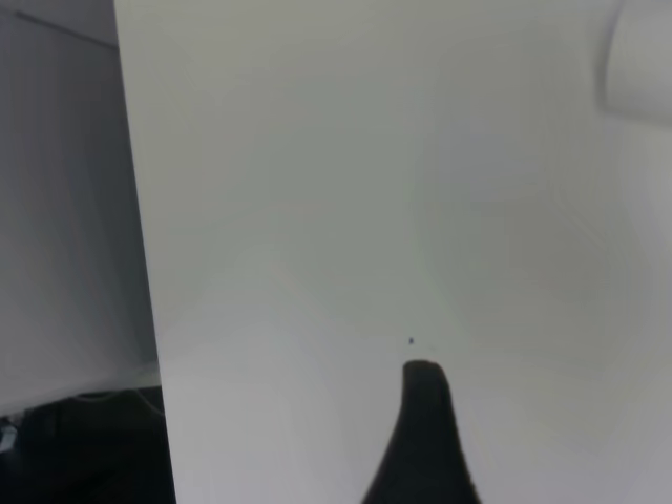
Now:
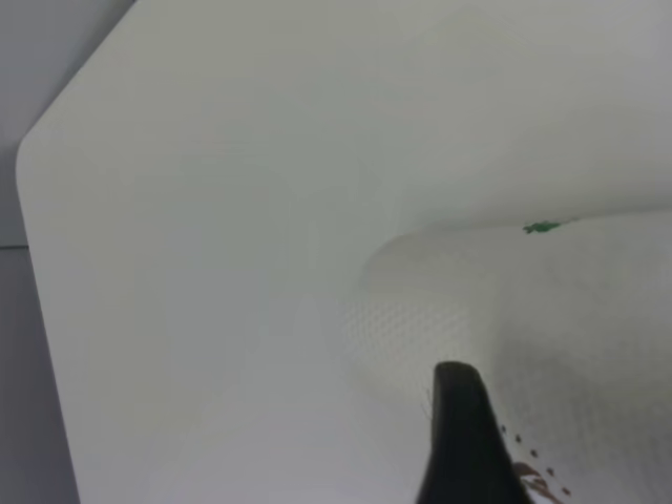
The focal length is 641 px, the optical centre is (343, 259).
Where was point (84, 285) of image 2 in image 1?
[187, 55]
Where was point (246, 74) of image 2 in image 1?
out of view
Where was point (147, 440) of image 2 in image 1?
[248, 194]
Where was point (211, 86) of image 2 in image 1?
out of view
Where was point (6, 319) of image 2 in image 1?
[47, 86]
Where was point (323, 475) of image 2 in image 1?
[448, 210]
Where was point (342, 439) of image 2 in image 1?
[473, 183]
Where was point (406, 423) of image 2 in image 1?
[536, 169]
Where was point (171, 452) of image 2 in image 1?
[278, 202]
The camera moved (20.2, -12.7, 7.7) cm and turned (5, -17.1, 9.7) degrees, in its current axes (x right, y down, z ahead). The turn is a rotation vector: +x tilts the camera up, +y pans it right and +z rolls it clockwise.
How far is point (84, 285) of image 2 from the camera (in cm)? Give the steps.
In image 1: (187, 55)
Lens distortion: small
Corrected for the turn = (187, 55) rotated by (-5, 17.1, -9.7) degrees = (356, 132)
Shift in x = 356 - 84 = 272 px
Pixels from centre = 356 - 343 = 13 px
Depth = (focal length * move right - pixels from centre * move ahead) / shift = (641 * 20.2 - 13 * 7.7) / 272 = (12948.2 - 100.1) / 272 = 12848.1 / 272 = 47.2 cm
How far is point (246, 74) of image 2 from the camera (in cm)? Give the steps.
In image 1: out of view, so can't triangulate
Estimated depth: about 34.7 cm
